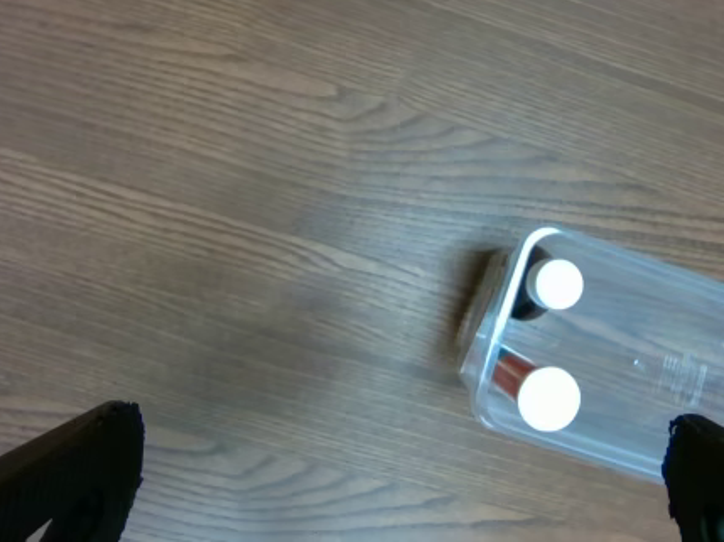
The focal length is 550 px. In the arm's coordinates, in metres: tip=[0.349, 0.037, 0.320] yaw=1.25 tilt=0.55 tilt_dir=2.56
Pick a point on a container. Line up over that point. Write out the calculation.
Container: at (667, 345)
Spot straight below the gripper: (334, 314)
Offset right in the picture ≈ 0.274 m
Offset up in the picture ≈ -0.027 m
Picture right, in the arm's axes = (cos(yaw), sin(yaw)) = (cos(1.25), sin(1.25)) = (0.315, 0.949)
Picture up, in the arm's axes = (-sin(yaw), cos(yaw)) = (-0.949, 0.315)
Move = offset right × picture right + offset up × picture up = 0.274 × (0.315, 0.949) + (-0.027) × (-0.949, 0.315) = (0.112, 0.252) m
New position = tip + move = (0.349, 0.037) + (0.112, 0.252) = (0.461, 0.289) m
Length of the move = √(0.112² + 0.252²) = 0.276 m
Already lined up (within 0.02 m)? 0.276 ≥ 0.02, so no
